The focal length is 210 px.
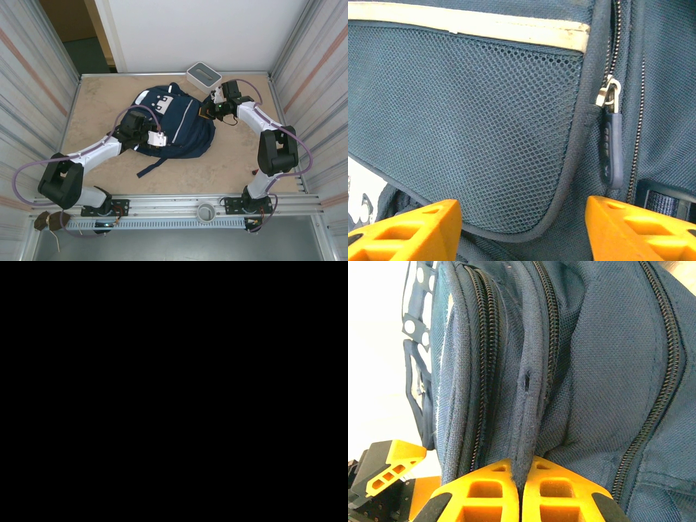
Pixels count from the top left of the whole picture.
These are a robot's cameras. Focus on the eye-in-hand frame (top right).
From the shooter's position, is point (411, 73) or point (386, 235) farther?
point (411, 73)

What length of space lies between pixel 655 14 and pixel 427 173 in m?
0.14

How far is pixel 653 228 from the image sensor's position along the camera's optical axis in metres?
0.07

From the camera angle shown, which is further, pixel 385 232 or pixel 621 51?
pixel 621 51

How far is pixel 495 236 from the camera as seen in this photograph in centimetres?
10.6

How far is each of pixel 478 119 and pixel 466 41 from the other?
0.123ft

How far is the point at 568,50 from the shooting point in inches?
3.25

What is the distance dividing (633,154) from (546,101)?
5.5cm

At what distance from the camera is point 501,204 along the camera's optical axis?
4.08 inches

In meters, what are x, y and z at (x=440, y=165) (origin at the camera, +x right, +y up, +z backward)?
(-0.044, -0.020, -0.117)

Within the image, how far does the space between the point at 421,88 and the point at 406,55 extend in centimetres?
2.1

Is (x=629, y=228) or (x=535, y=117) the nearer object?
(x=629, y=228)

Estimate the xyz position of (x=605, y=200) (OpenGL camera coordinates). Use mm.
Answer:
(34, -28, -83)

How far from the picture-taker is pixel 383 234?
6.5 cm

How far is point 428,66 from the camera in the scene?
0.11m

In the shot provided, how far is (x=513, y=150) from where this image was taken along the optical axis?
0.10m

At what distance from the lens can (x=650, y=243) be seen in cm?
5.8

